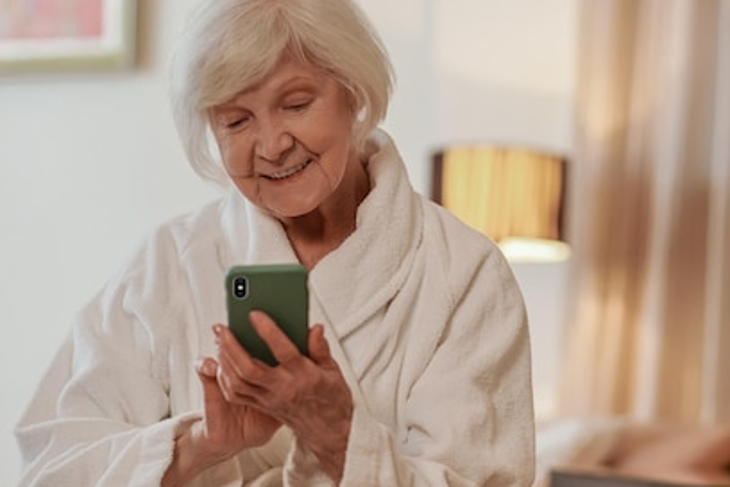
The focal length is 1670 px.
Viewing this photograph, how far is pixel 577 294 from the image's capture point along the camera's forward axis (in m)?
4.45

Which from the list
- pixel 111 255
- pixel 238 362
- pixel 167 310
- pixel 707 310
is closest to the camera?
pixel 238 362

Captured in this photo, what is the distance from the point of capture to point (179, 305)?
7.04 ft

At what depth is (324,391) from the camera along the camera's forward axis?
6.05 ft

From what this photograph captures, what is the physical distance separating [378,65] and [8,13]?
10.7ft

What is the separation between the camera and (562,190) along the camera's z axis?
166 inches

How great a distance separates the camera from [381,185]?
217 centimetres

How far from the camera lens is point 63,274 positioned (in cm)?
509

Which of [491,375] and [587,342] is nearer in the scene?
[491,375]

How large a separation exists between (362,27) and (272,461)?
56cm

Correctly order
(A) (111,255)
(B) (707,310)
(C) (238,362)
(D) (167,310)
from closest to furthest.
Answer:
(C) (238,362) < (D) (167,310) < (B) (707,310) < (A) (111,255)

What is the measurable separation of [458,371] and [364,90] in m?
0.37

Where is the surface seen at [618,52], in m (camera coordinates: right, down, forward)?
(0.68, -0.51, 4.46)

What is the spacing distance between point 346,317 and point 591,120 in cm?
246

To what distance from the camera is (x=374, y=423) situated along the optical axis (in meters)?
1.91

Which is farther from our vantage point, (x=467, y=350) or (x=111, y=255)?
(x=111, y=255)

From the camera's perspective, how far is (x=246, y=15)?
2043 millimetres

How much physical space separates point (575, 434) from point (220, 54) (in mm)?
2036

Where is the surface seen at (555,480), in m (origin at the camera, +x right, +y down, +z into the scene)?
(0.38, 0.47, 3.31)

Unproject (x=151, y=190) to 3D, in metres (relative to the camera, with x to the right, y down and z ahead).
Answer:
(-0.64, -0.16, 5.00)

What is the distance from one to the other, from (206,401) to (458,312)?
0.36 metres

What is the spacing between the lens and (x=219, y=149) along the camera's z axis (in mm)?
2114

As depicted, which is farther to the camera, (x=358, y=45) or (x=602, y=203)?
(x=602, y=203)
